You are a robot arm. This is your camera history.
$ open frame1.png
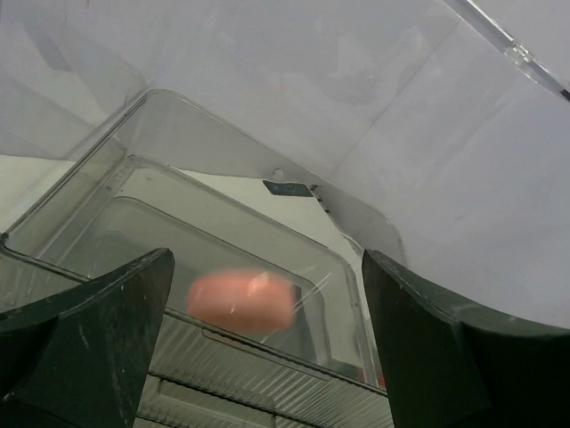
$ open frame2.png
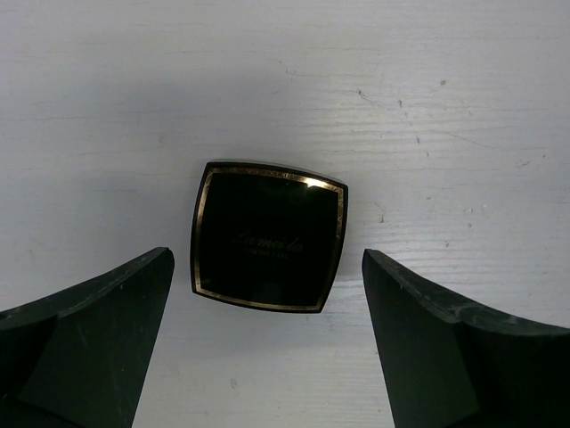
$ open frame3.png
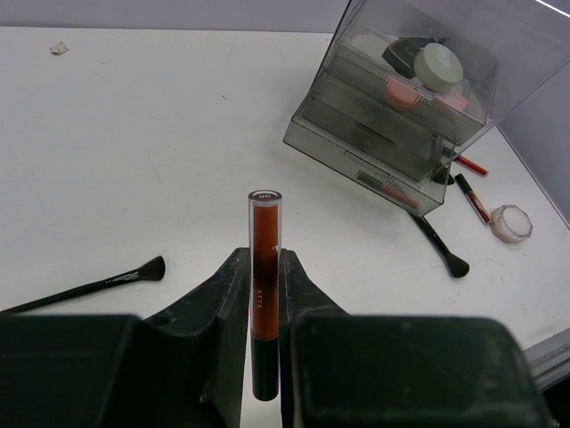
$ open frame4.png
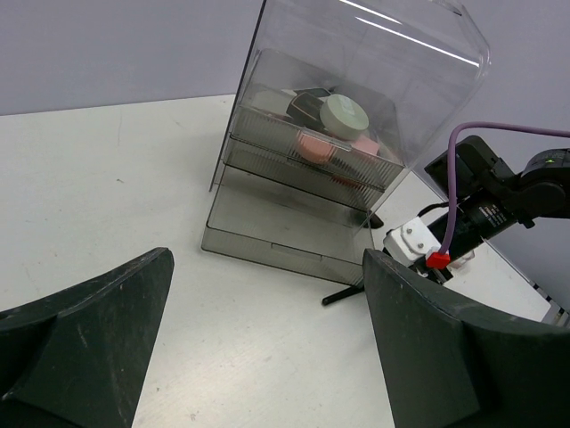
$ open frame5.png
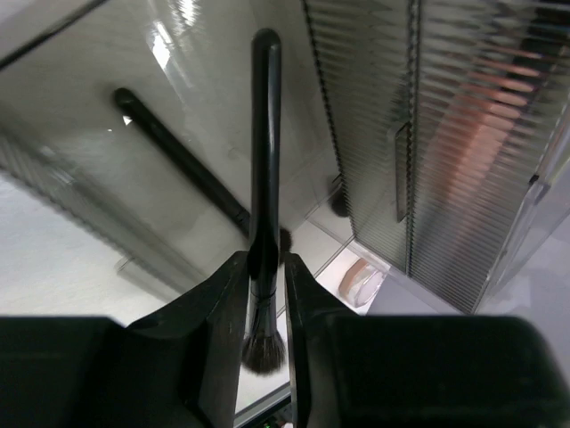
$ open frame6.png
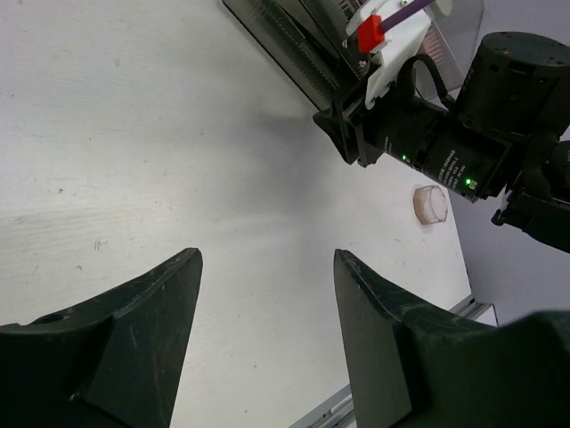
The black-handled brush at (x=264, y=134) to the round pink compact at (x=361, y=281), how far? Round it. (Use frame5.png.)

~38 cm

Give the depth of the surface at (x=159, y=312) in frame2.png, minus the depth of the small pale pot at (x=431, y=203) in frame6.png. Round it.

-43 cm

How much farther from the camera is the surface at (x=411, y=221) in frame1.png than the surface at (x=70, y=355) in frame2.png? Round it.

52 cm

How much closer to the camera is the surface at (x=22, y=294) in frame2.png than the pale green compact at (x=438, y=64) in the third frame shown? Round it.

35 cm

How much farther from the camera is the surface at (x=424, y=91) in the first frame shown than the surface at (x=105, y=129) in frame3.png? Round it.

8 cm

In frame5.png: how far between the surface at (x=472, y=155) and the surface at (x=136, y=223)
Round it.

~18 cm

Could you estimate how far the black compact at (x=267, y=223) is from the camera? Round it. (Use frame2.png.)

~15 cm

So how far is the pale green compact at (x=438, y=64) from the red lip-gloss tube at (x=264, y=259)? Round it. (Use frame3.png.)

~53 cm

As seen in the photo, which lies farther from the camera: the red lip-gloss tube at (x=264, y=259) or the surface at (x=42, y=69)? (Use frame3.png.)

the surface at (x=42, y=69)

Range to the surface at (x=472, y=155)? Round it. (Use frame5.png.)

~13 cm

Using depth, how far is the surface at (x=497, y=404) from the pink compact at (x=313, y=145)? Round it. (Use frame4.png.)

~43 cm

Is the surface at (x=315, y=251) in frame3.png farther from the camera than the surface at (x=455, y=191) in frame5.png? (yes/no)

yes

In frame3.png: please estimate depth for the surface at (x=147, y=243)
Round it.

~45 cm

